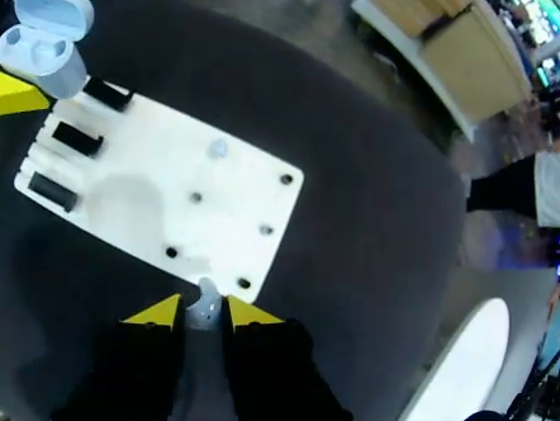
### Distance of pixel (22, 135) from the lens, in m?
approximately 0.189 m

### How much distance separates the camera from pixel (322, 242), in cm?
approximately 31.6 cm

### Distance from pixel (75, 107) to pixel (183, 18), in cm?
approximately 19.0 cm

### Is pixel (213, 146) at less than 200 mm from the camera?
no

